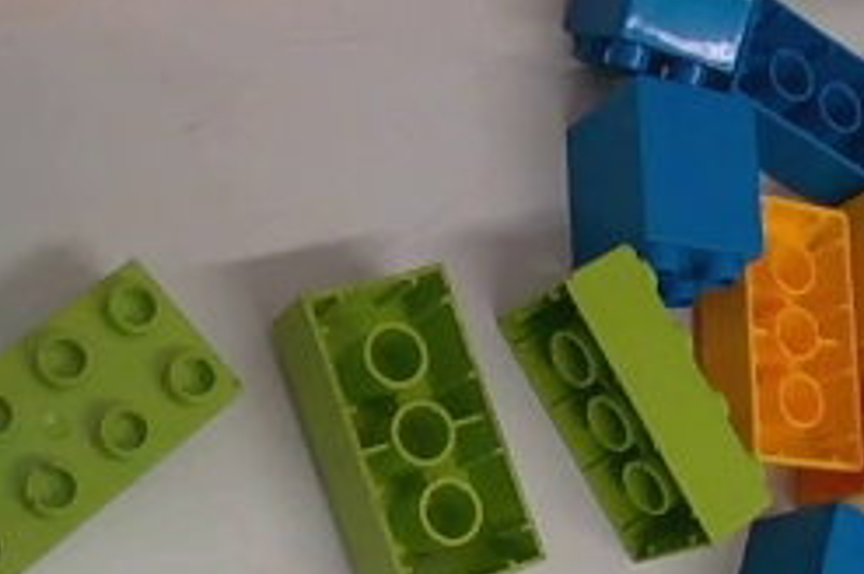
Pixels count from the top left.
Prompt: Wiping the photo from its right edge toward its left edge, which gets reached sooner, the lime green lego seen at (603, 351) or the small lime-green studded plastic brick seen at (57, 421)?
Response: The lime green lego.

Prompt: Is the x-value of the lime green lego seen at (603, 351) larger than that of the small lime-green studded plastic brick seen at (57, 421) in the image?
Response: Yes.

